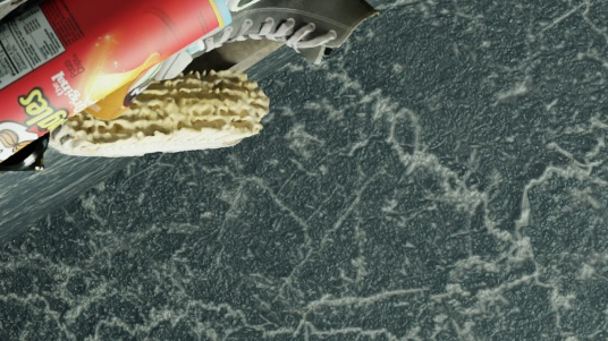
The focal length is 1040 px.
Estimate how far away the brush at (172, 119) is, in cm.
112.5
